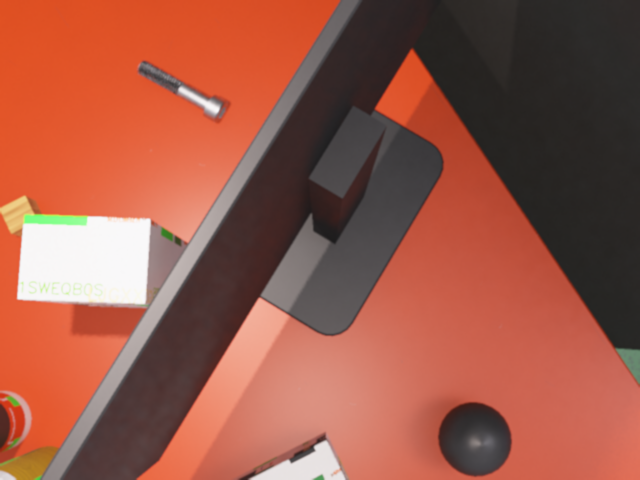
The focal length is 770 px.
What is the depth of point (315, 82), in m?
0.33
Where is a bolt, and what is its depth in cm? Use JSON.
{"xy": [185, 91], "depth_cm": 75.9}
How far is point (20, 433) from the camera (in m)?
0.72
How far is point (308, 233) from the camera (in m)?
0.75
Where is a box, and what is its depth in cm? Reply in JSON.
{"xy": [95, 260], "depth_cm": 57.4}
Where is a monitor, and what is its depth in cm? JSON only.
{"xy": [262, 232], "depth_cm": 44.0}
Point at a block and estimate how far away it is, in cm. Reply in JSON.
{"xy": [17, 213], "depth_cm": 73.8}
